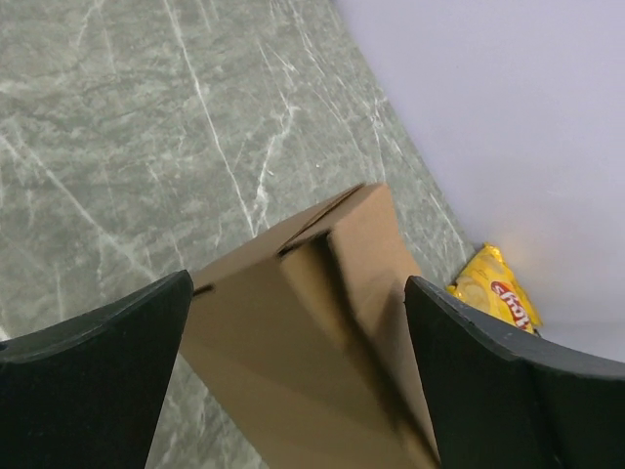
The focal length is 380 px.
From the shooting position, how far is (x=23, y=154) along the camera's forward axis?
0.252 m

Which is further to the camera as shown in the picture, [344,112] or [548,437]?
[344,112]

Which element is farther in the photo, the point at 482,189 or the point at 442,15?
the point at 482,189

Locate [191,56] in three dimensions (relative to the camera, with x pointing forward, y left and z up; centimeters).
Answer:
(38.2, 12.0, 18.2)

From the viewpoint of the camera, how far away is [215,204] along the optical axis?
1.117ft

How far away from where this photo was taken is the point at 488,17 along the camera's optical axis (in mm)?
558

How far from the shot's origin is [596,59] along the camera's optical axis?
0.512 m

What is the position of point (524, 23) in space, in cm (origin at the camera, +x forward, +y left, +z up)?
(53.8, -30.4, 30.3)

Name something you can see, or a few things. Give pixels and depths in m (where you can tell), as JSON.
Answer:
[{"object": "box", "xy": [312, 342]}, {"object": "yellow chip bag", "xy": [493, 291], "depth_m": 0.565}]

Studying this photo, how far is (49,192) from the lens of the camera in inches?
10.03

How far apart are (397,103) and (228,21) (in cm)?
33.4

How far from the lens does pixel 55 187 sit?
25.8cm

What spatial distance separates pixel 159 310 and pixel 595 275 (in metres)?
0.720

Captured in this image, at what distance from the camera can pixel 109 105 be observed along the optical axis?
30.5 centimetres

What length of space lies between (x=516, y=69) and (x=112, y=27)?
0.538 meters

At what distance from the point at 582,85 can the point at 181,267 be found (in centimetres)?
58.5

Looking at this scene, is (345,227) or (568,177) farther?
(568,177)

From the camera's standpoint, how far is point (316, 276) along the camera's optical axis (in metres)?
0.133
